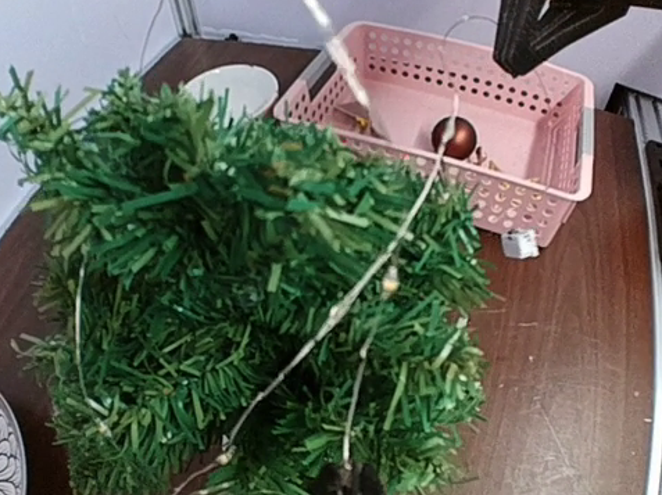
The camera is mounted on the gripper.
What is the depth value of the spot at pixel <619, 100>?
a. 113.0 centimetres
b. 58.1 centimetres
b
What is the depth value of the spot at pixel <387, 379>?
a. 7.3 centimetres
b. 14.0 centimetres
b
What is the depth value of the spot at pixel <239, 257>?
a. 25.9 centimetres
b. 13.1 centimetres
b
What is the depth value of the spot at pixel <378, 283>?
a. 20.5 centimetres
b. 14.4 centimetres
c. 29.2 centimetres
b
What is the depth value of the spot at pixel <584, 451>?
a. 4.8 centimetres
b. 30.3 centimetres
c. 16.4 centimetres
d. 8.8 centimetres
b
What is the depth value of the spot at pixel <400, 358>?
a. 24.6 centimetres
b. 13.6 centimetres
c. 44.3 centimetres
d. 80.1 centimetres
b
